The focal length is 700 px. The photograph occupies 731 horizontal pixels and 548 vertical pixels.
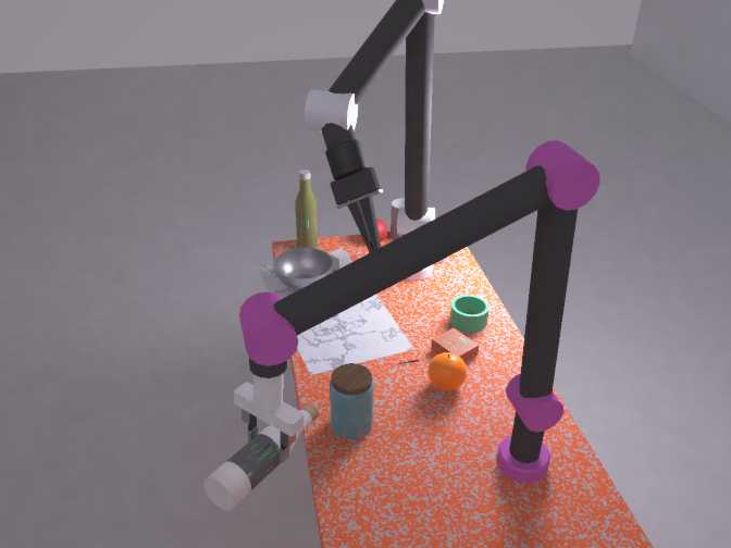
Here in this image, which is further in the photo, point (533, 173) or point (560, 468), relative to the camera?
point (560, 468)

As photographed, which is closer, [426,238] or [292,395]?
[426,238]

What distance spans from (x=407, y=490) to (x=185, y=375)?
144.7 centimetres

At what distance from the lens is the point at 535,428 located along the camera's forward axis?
1.238 meters

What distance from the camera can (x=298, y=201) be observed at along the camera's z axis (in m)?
1.933

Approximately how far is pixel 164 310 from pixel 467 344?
1649 mm

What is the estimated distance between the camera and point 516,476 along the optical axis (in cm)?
130.2

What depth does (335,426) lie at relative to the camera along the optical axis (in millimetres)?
1389

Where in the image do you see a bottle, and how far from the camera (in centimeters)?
(306, 213), 194.0 centimeters

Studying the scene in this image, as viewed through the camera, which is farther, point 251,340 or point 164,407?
point 164,407

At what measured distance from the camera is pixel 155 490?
2106 millimetres

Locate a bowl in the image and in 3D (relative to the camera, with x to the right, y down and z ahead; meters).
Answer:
[302,266], at (-0.169, -0.019, 1.902)

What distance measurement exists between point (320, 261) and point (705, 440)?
1.423 meters

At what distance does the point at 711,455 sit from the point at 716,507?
0.216m

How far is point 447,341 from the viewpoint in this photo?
161.4 centimetres

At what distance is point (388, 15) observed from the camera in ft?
4.591

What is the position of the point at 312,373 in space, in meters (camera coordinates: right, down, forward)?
(-0.117, 0.221, 1.561)

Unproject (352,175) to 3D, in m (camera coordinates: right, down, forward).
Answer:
(-0.024, -0.192, 1.368)

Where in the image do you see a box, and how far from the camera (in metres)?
[455, 345], 1.604 metres

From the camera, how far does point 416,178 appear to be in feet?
5.611
